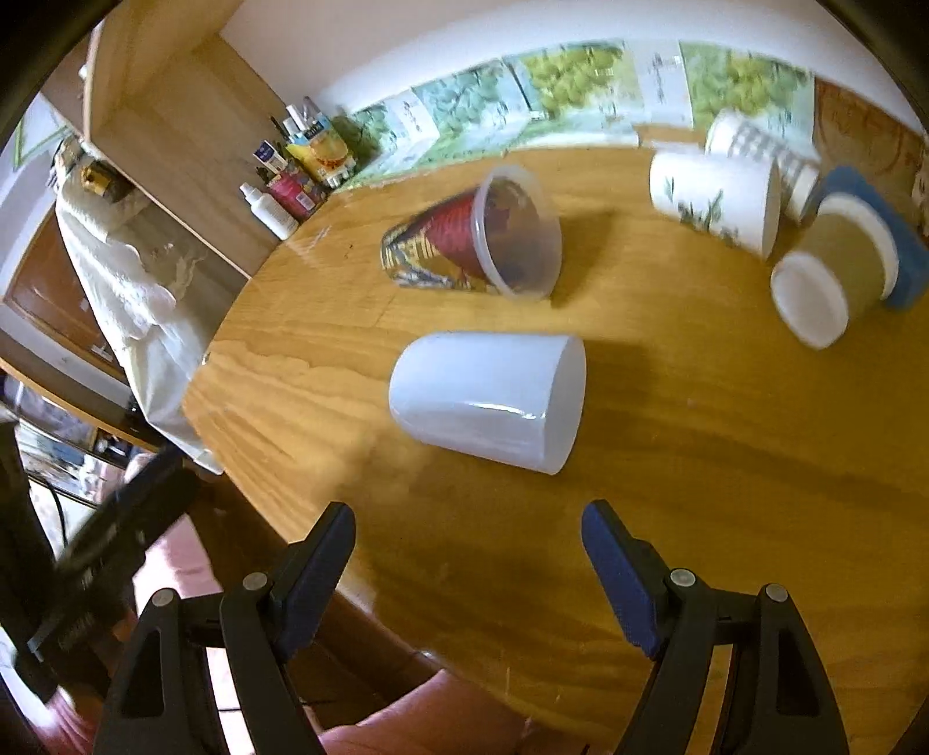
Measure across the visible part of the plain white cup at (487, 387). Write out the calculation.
True size ≈ 5.8 cm
Opposite edges: (474, 456), (498, 333)
Size in the image = √((498 − 474)² + (456 − 333)²) = 125 px
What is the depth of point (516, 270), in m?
0.212
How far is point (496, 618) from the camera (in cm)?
15.9
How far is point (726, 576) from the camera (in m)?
0.120
